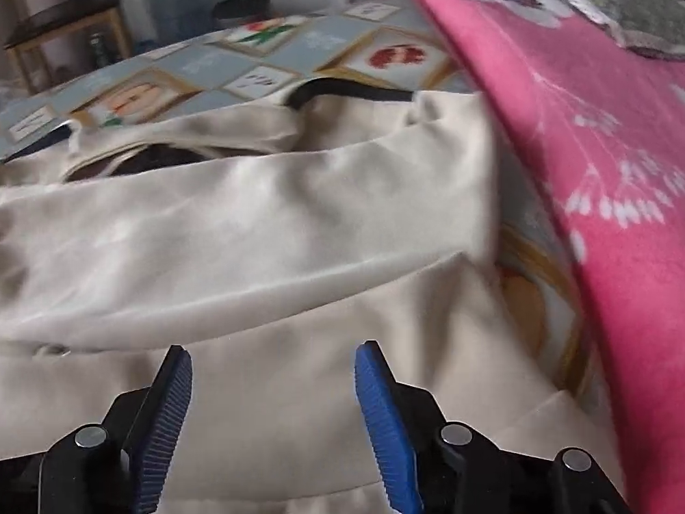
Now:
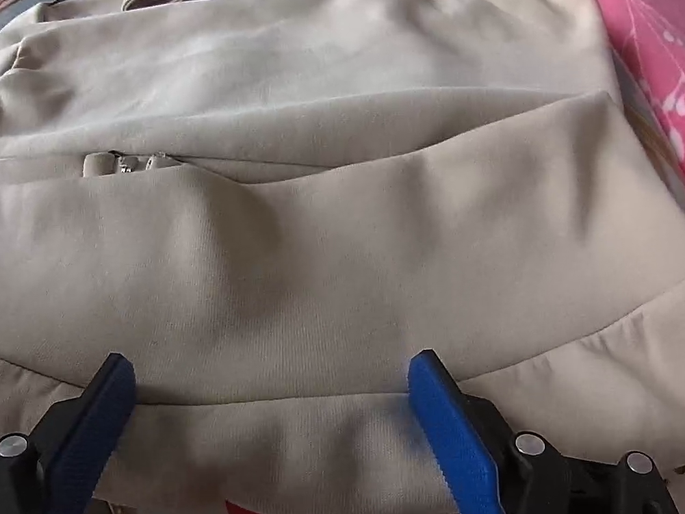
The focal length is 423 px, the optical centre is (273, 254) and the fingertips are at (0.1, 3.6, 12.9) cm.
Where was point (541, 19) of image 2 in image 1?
[428, 157]
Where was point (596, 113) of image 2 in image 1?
[449, 275]
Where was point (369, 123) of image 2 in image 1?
[243, 318]
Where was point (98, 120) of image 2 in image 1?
[46, 307]
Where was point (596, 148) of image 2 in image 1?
[449, 306]
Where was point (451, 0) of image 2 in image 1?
[342, 151]
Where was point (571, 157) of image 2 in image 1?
[419, 321]
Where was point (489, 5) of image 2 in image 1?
[379, 150]
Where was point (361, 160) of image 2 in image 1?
[240, 330]
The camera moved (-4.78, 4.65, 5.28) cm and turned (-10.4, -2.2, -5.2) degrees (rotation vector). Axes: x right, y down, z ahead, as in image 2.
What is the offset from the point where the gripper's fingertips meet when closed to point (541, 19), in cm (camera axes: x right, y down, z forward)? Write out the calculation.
Same point in image 1: (428, 157)
Lens distortion: too large to triangulate
Depth by eye ≈ 20.1 cm
Right of the camera ≈ 17.4 cm
Down from the camera ≈ -15.2 cm
From the fingertips = (right, down, depth) - fingertips = (17.4, -15.2, 20.1) - (0.1, 3.6, 12.9) = (17.3, -18.8, 7.2) cm
Would closing now pinch that exact spot? no
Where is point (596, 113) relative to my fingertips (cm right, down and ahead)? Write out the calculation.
Same point in image 1: (449, 275)
Lens distortion: too large to triangulate
Depth by eye ≈ 13.3 cm
Right of the camera ≈ 13.8 cm
Down from the camera ≈ -6.0 cm
From the fingertips = (right, down, depth) - fingertips = (13.8, -6.0, 13.3) - (0.1, 3.6, 12.9) = (13.7, -9.6, 0.4) cm
Would closing now pinch that exact spot? no
